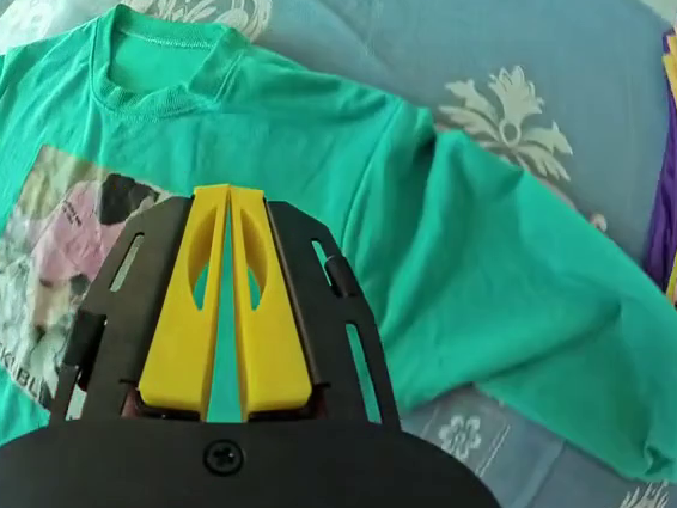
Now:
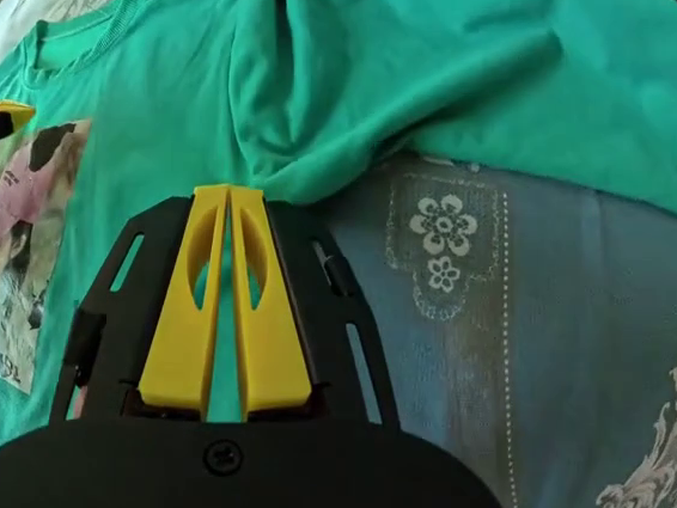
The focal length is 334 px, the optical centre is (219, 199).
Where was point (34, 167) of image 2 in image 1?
[102, 218]
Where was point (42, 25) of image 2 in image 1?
[121, 11]
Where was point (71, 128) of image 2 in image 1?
[152, 194]
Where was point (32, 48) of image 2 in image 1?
[106, 40]
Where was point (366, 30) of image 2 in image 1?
[487, 236]
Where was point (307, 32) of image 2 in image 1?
[439, 228]
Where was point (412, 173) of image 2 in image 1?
[458, 394]
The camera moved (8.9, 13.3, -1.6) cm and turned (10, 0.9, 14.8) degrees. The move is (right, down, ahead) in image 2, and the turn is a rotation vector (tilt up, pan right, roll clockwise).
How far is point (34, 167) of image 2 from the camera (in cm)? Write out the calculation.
Match in image 1: (102, 218)
Lens distortion: too large to triangulate
Estimated depth ≈ 31.5 cm
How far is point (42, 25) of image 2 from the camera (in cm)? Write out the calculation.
Match in image 1: (121, 11)
Lens distortion: too large to triangulate
Estimated depth ≈ 42.7 cm
